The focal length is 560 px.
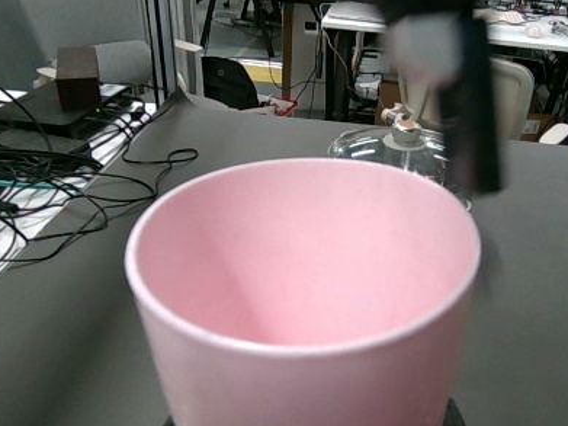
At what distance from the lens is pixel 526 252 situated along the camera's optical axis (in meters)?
0.904

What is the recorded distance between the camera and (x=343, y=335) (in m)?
0.153

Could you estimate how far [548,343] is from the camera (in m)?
0.720

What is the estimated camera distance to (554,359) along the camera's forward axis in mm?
696

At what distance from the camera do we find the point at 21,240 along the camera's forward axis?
3.027ft

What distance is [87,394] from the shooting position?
0.664 meters

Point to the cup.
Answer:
(308, 346)

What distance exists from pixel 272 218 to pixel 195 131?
1.167 meters

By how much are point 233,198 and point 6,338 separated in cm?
70.9

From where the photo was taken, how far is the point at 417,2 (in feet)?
0.642

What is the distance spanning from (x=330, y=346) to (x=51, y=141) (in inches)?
46.76

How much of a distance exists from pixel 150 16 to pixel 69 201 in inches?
20.52

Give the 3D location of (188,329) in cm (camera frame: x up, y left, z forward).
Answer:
(-1.8, 1.4, 8.7)

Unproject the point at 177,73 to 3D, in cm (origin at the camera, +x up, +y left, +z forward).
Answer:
(33.5, 25.1, 141.1)

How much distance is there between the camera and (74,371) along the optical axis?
2.277 ft

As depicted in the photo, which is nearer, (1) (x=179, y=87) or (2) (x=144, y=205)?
(2) (x=144, y=205)

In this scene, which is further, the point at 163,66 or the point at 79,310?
the point at 163,66

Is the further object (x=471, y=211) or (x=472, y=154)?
(x=471, y=211)
